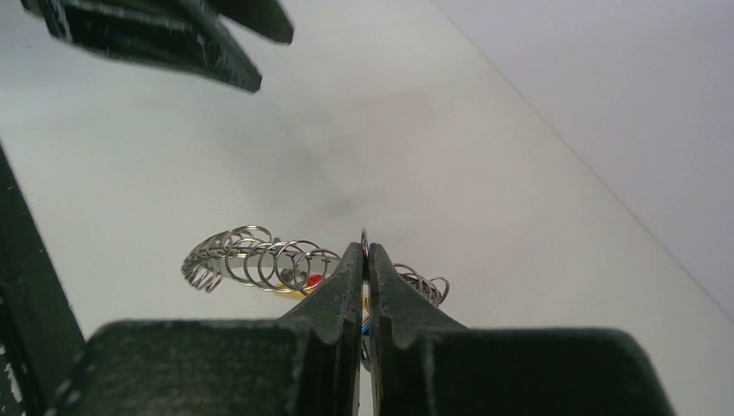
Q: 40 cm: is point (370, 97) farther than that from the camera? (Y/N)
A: Y.
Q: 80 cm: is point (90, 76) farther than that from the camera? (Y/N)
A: N.
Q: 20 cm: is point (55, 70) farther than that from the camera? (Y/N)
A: Y.
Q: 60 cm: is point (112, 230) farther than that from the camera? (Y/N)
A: N.
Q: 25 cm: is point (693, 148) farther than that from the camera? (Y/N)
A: Y.
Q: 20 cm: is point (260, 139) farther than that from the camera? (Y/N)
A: Y.
